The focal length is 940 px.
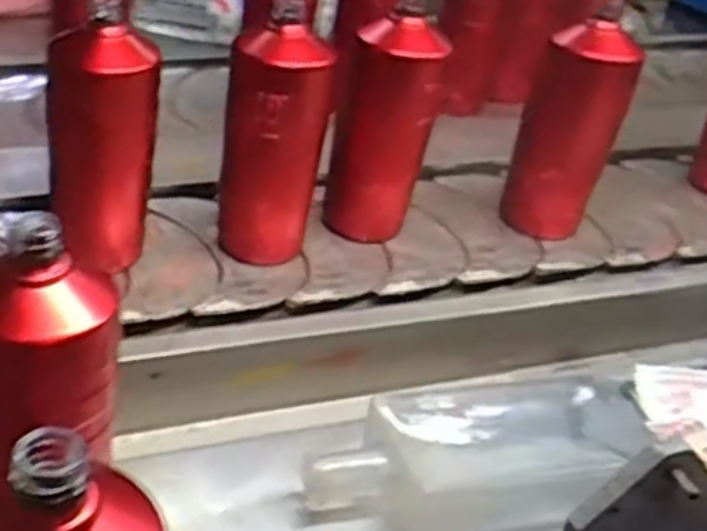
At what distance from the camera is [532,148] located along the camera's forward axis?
878 millimetres

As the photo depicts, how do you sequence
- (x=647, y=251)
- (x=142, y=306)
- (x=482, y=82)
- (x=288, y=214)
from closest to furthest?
(x=142, y=306), (x=288, y=214), (x=647, y=251), (x=482, y=82)

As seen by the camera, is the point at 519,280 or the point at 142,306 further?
the point at 519,280

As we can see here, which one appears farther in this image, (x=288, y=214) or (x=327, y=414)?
(x=288, y=214)

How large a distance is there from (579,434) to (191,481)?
259mm

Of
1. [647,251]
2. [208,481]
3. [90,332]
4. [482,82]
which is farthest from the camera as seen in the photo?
[482,82]

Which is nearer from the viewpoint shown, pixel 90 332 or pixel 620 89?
pixel 90 332

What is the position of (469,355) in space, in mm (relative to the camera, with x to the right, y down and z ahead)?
(89, 70, 770)

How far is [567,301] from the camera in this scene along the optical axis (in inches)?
31.76

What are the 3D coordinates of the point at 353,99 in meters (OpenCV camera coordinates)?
(0.000, -0.141, 0.794)

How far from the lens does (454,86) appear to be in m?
1.132

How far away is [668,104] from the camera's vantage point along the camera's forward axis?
125.3 cm

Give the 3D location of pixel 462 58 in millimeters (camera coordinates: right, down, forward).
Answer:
(126, -243, 1118)

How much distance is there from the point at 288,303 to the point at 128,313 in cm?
12.8

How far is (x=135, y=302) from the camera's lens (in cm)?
68.7

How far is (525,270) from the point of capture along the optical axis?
842 mm

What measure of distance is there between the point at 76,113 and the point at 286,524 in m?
0.320

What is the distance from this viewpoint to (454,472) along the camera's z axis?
1.976 ft

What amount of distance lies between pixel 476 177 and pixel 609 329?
0.690 feet

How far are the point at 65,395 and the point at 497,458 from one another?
0.963 ft

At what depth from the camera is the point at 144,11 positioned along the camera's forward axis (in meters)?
1.231

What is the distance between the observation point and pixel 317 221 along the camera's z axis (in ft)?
2.788
